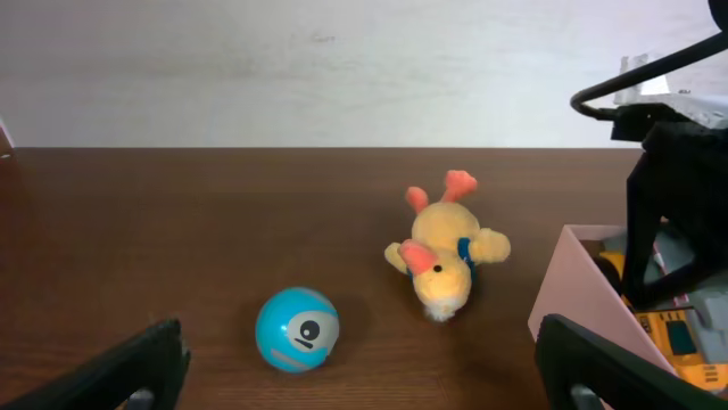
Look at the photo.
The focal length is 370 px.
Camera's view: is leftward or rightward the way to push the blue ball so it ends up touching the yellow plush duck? rightward
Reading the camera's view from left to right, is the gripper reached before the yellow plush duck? yes
